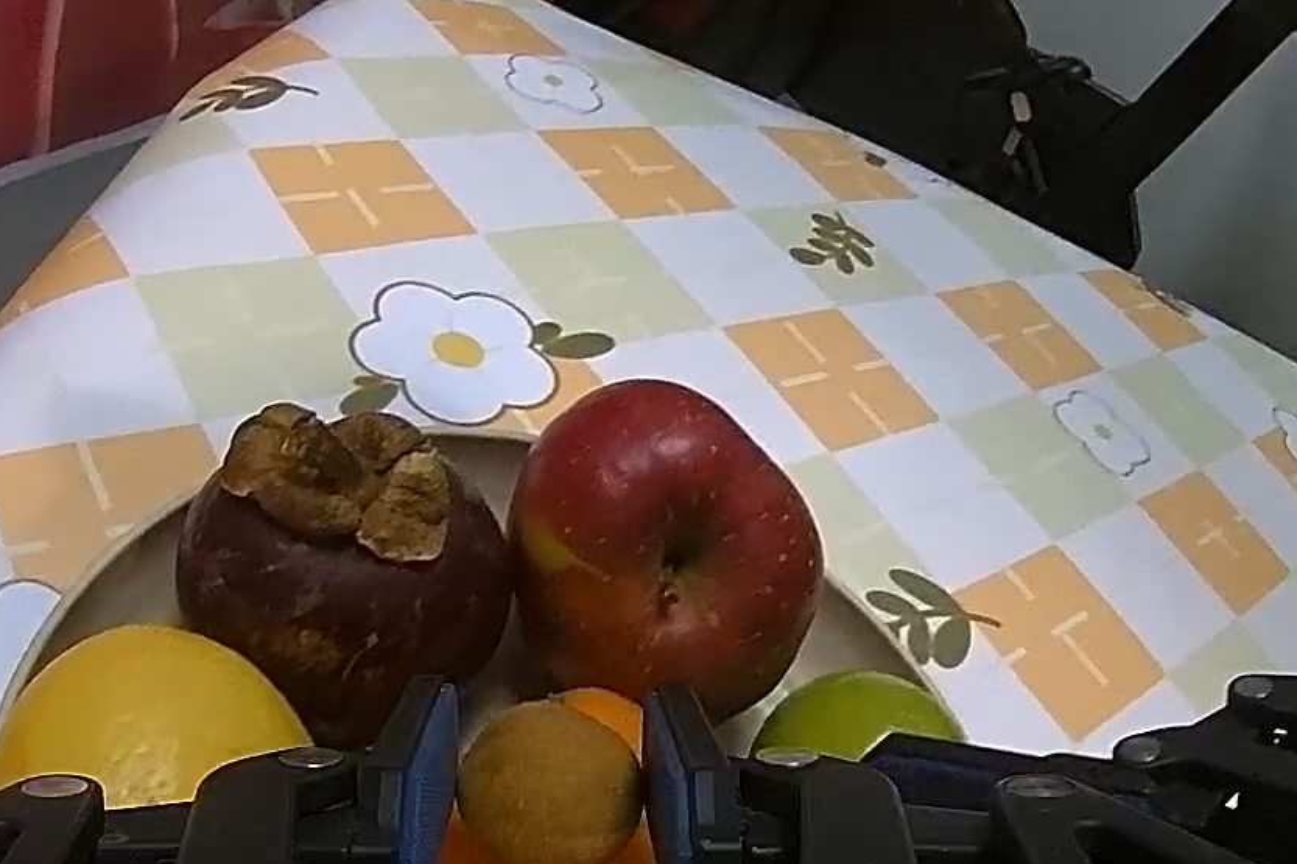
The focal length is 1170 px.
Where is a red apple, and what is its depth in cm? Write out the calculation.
Position in the image: (665, 562)
Endpoints: (508, 514), (821, 577)
Size in pixels = sqrt((821 - 508)^2 + (577 - 514)^2) = 319 px
Actual size ≈ 5.9 cm
Depth = focal length * actual size / size in pixels = 1170 * 5.9 / 319 = 21.6 cm
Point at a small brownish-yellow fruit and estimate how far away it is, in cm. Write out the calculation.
Position in the image: (551, 785)
Endpoints: (484, 723), (615, 854)
Size in pixels = sqrt((615 - 484)^2 + (854 - 723)^2) = 185 px
Actual size ≈ 2.4 cm
Depth = focal length * actual size / size in pixels = 1170 * 2.4 / 185 = 15.2 cm
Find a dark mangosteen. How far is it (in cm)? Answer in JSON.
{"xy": [341, 567], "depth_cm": 18.2}
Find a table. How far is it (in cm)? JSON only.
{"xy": [878, 344], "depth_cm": 37.0}
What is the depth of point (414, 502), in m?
0.187
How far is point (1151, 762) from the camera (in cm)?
15.6
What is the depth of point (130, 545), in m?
0.202
